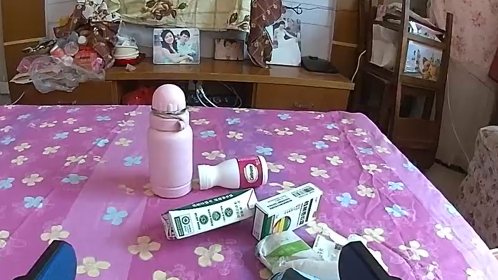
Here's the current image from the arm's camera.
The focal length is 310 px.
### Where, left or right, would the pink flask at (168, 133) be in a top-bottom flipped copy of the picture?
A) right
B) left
B

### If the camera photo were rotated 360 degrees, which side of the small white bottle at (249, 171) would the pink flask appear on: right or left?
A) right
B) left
B

